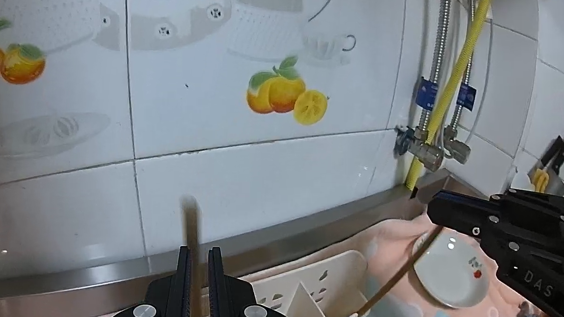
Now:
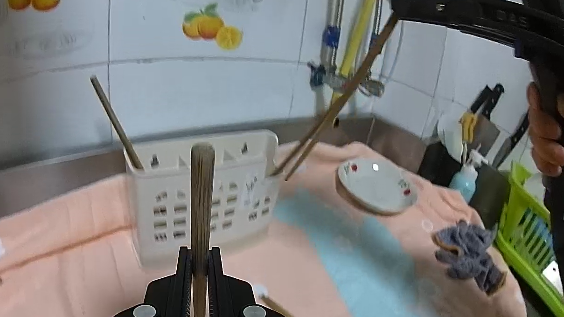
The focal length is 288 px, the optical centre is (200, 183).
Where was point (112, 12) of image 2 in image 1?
[134, 79]
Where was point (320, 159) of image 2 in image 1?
[388, 237]
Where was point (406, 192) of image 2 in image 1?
[477, 274]
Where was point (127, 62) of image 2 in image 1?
[163, 156]
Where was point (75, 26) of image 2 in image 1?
[76, 106]
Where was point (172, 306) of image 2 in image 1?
on the gripper
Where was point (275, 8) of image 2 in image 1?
[367, 59]
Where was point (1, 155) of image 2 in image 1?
[2, 271]
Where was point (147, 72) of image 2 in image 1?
[194, 167]
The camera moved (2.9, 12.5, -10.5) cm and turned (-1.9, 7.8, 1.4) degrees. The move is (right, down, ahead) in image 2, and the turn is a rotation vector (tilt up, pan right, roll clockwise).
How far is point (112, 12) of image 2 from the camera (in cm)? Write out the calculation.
Same point in image 1: (134, 79)
Lens distortion: too large to triangulate
Depth by eye ≈ 29.2 cm
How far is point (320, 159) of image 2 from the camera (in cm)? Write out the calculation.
Same point in image 1: (388, 237)
Lens distortion: too large to triangulate
Depth by eye ≈ 56.0 cm
